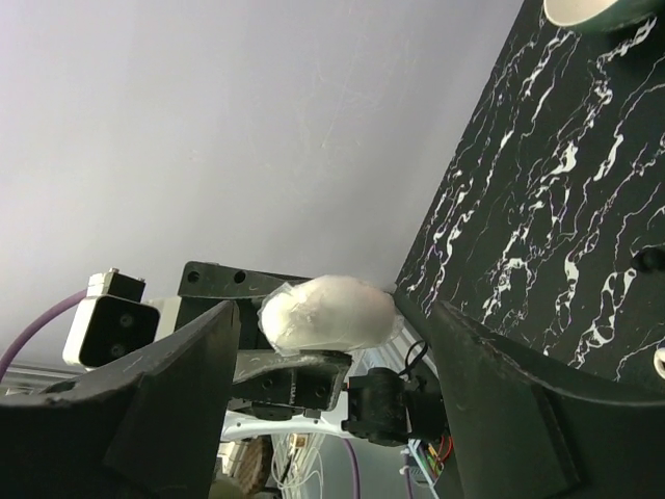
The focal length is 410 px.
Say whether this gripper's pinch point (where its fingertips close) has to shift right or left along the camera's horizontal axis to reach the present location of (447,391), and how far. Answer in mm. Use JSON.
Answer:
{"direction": "right", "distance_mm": 36}

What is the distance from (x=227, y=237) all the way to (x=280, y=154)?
0.566 ft

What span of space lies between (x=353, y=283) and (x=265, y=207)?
58.5cm

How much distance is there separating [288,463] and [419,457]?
1.717 ft

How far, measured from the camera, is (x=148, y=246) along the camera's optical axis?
2.255ft

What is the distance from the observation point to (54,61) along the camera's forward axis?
0.55 metres

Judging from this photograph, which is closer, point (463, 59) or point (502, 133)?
point (502, 133)

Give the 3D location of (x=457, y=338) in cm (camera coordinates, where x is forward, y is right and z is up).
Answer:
(11.3, 3.4, -2.3)

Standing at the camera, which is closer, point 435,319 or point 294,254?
point 435,319

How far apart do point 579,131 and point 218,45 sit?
0.50m

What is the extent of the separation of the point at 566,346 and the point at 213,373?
427 millimetres

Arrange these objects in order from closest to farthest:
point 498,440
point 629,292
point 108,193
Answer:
point 498,440, point 629,292, point 108,193

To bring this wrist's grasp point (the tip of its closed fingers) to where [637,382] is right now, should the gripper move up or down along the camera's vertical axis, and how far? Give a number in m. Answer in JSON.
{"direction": "down", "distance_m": 0.096}

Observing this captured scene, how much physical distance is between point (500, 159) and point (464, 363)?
560 mm

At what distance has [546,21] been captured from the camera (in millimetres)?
584

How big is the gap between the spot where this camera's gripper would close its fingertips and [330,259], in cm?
63.3

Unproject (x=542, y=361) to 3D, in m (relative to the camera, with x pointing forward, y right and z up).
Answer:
(0.088, 0.045, -0.023)

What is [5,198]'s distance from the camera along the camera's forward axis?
60.1 centimetres

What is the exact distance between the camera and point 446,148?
722 mm

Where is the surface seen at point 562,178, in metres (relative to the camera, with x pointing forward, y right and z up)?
(0.490, 0.274, 0.092)

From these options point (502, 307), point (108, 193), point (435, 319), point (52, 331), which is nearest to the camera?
point (435, 319)

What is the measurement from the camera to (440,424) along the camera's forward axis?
0.54 m

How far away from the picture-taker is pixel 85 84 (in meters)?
0.57

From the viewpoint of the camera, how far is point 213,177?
0.67 meters

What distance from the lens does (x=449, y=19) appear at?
0.66 m

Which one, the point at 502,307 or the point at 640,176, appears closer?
the point at 640,176

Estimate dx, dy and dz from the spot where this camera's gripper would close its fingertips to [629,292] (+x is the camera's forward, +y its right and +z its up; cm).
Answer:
(23.8, 28.3, -1.8)
